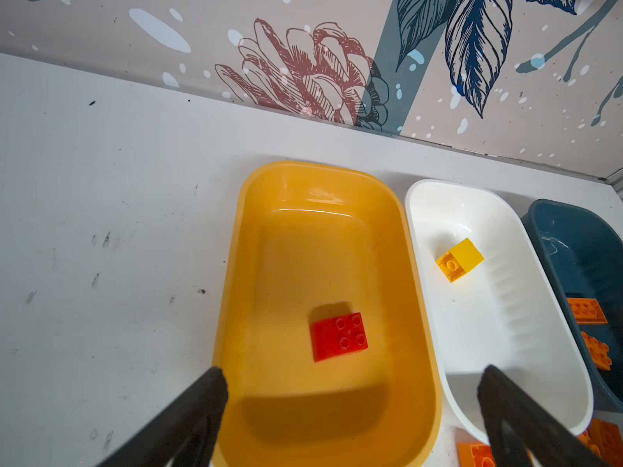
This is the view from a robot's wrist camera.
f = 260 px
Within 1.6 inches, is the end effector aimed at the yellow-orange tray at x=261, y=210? No.
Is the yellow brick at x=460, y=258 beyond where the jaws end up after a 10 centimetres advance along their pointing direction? Yes.
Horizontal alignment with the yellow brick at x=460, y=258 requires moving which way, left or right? Right.
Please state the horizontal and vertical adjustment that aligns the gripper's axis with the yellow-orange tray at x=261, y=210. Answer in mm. Left by 95 millimetres / down by 23 millimetres.
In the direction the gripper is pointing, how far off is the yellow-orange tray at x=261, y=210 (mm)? 197 millimetres.
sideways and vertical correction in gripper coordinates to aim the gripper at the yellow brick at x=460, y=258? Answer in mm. Right by 130 millimetres / down by 82 millimetres.
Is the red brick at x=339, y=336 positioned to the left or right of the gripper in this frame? Left.
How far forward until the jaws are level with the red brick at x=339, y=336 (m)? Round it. 0.11 metres.
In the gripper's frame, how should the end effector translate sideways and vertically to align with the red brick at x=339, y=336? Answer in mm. Left by 10 millimetres / down by 102 millimetres.
